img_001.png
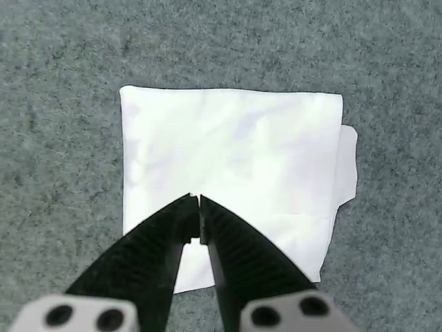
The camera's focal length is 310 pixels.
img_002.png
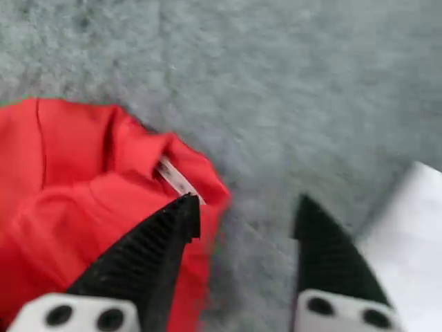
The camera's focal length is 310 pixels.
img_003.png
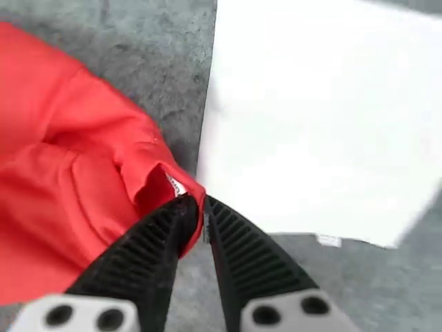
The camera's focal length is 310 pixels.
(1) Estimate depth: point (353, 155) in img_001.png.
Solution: 23.9 cm
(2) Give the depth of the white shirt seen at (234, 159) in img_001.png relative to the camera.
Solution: 22.2 cm
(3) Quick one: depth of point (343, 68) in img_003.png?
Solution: 17.7 cm
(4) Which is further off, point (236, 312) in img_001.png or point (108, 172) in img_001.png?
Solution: point (108, 172) in img_001.png
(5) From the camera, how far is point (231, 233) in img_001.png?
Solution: 11.2 cm
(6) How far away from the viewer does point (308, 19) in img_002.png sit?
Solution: 15.4 cm
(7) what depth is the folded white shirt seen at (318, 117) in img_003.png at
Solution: 18.6 cm
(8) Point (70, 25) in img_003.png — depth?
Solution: 18.3 cm
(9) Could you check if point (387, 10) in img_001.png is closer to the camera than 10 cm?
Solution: nope
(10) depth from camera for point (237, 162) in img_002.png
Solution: 17.8 cm
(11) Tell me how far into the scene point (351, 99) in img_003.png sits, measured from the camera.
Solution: 18.3 cm
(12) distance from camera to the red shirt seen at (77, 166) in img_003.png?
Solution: 17.0 cm
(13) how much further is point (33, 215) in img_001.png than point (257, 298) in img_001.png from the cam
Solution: 14.7 cm
